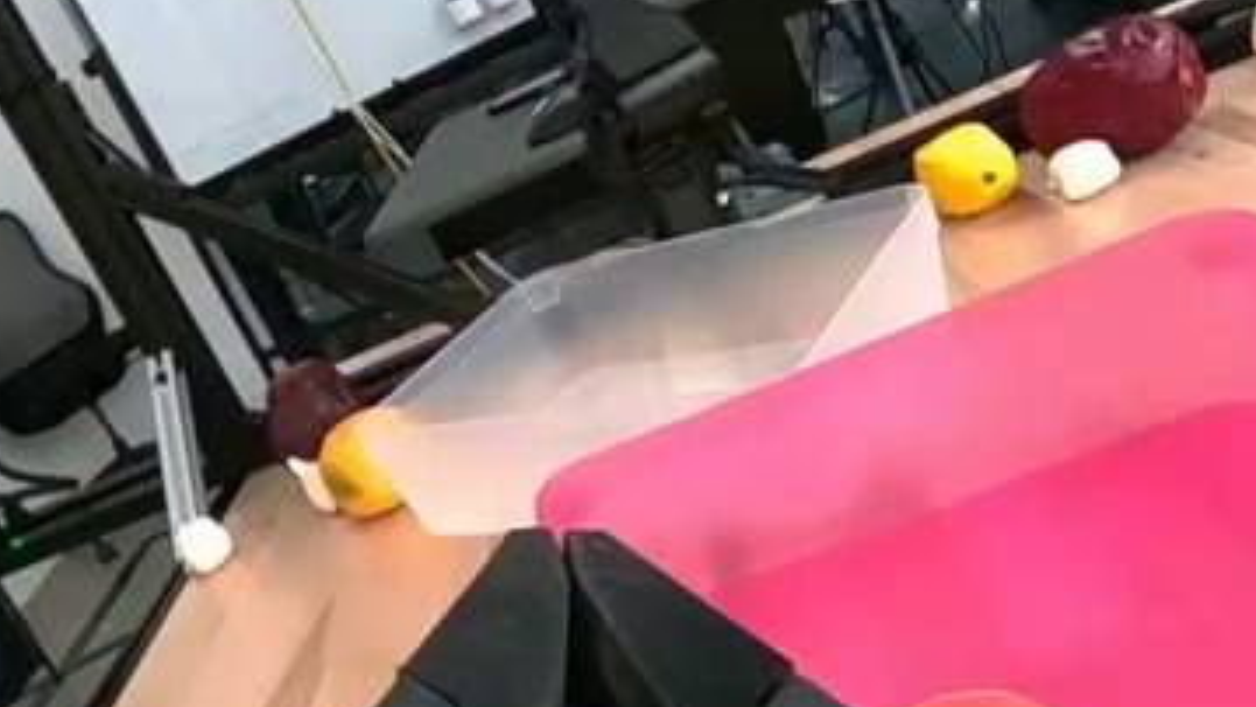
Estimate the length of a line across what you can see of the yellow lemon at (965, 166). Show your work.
Physical span ≈ 4.7 cm
Endpoints: (943, 135), (992, 203)
Span in the image = √((992 − 943)² + (203 − 135)²) = 84 px
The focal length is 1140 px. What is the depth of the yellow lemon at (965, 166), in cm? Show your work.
Depth = focal length × physical span / span in the image = 1140 × 4.7 / 84 = 63.8 cm
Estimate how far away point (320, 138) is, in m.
3.635
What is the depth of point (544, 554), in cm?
9.9
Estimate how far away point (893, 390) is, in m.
0.406
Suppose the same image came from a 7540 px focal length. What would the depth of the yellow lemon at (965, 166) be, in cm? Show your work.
Depth = focal length × physical span / span in the image = 7540 × 4.7 / 84 = 421.9 cm
